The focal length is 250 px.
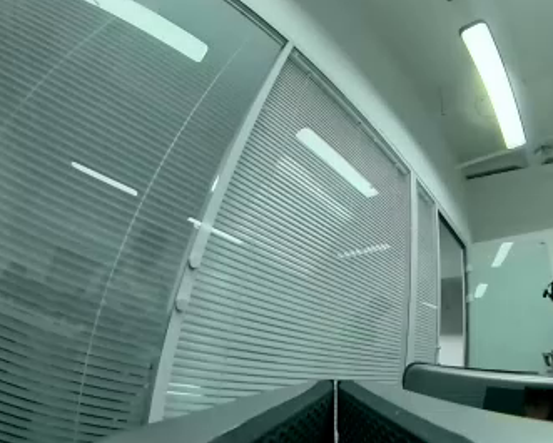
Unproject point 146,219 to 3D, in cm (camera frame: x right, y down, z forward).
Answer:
(-32.7, -1.0, 62.9)

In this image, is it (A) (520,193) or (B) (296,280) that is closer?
(B) (296,280)

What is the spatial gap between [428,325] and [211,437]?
1572mm

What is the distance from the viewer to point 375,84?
161.7cm

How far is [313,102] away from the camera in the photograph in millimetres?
1160

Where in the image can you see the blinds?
(0, 251)

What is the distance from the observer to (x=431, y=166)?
193.0 centimetres

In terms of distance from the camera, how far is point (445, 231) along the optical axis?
6.254ft

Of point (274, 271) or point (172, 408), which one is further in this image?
point (274, 271)

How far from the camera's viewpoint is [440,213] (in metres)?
1.799

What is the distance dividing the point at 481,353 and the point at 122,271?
2.556 metres

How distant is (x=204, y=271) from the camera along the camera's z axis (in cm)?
66.8

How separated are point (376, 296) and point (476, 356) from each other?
161.5cm

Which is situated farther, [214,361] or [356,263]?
[356,263]

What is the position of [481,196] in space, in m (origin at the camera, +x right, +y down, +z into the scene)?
(2.485, -0.400, 2.480)

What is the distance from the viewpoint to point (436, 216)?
170.7 centimetres

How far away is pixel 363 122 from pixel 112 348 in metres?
1.492

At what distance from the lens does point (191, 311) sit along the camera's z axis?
0.613m
